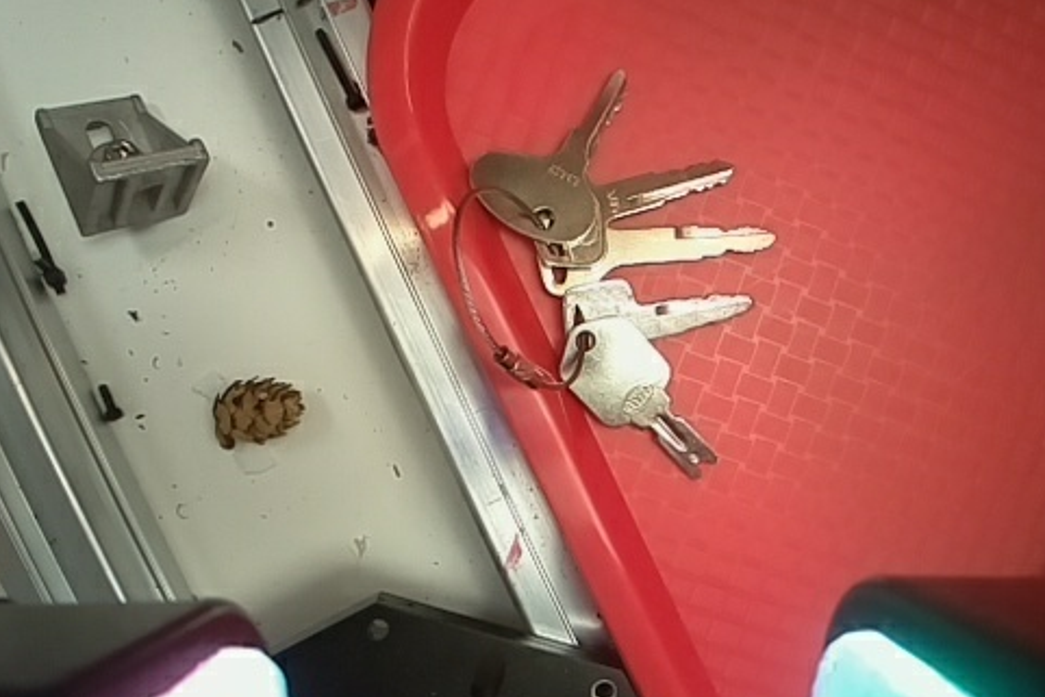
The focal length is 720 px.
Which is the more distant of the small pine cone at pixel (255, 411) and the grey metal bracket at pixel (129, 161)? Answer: The small pine cone
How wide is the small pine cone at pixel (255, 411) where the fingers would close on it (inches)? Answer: 1.0 in
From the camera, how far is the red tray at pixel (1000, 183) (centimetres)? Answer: 19.8 cm
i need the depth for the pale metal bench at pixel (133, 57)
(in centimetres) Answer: 20.2 cm
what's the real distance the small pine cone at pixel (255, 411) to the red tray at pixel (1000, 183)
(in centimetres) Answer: 22.2 cm
